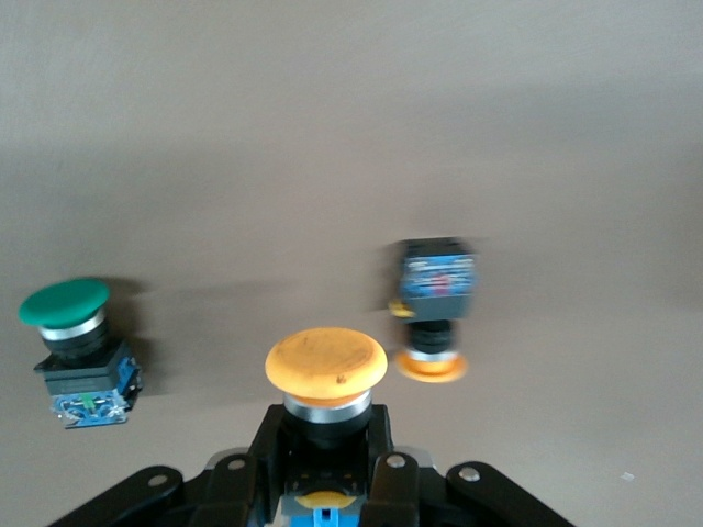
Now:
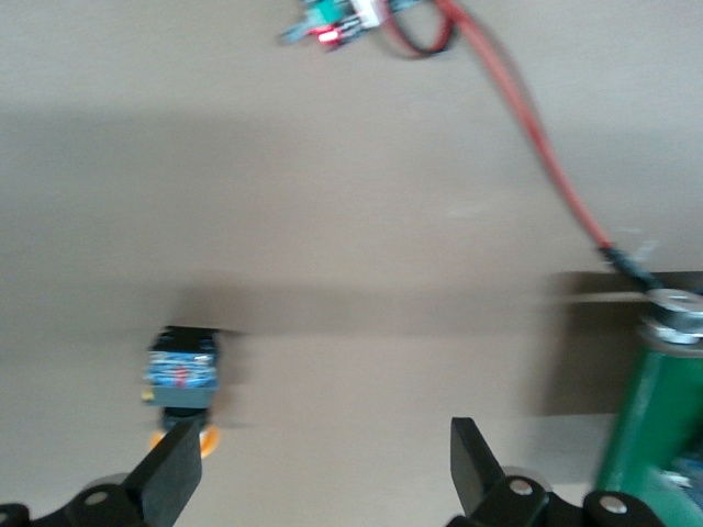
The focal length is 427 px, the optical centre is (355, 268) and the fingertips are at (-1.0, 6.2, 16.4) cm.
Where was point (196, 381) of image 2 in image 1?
[457, 287]
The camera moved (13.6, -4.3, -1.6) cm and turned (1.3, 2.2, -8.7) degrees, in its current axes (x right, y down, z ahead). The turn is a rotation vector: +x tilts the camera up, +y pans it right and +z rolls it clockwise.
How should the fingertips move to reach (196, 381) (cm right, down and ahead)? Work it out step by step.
In image 1: (457, 287)
Lens distortion: small
Without the rotation = (457, 287) rotated by (-1.3, -2.2, 8.7) degrees = (435, 310)
Disparity in x = 435 - 196 = 239 px
Pixels from centre = 435 - 355 = 80 px
Depth = (focal length × move right - pixels from centre × move ahead) / disparity = (427 × 13.6 - 80 × (-1.6)) / 239 = (5807.2 - (-128)) / 239 = 5935.2 / 239 = 24.8 cm
Right of the camera = (x - centre x) × depth / focal length = (196 - 355) × 24.8 / 427 = -9.2 cm
Down from the camera = (y - centre y) × depth / focal length = (381 - 268) × 24.8 / 427 = 6.6 cm
From the fingertips = (right, down, depth) - fingertips = (-9.2, 6.6, 24.8) - (-1.0, 6.2, 16.4) = (-8.2, 0.4, 8.4) cm
Between the fingers? no
